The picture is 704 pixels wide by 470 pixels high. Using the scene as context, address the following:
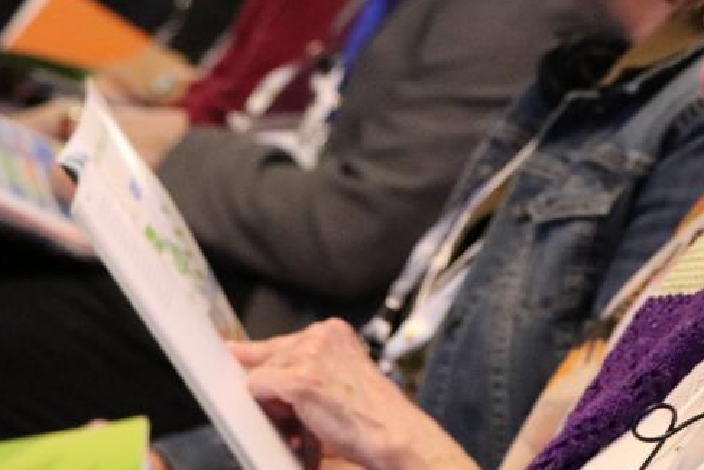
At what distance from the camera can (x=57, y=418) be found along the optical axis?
232cm

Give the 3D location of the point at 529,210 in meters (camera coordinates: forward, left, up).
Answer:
(1.82, -0.16, 0.02)

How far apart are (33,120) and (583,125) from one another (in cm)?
136

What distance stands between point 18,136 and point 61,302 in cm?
37

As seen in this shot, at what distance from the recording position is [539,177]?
1841mm

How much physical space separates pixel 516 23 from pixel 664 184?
0.54 metres

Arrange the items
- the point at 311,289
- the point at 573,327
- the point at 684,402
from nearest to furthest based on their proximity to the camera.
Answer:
the point at 684,402
the point at 573,327
the point at 311,289

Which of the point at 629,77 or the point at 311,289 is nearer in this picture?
the point at 629,77

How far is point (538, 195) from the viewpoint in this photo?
5.98ft

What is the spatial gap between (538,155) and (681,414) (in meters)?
0.53

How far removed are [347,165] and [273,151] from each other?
8.4 inches

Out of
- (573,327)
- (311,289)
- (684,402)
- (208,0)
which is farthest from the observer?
(208,0)

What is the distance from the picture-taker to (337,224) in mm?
2281

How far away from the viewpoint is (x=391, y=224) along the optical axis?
2.25m

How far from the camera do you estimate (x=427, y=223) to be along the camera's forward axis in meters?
2.26

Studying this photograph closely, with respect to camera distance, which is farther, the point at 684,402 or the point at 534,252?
the point at 534,252

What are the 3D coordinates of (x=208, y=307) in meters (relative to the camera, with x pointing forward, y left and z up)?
(1.78, 0.13, -0.06)

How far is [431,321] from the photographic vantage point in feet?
6.44

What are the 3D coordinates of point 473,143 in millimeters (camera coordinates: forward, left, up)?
(2234, -133, 100)

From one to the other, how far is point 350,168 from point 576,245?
57cm

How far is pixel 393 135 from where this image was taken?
226 centimetres

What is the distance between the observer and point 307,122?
267 cm

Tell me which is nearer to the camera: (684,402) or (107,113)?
(684,402)
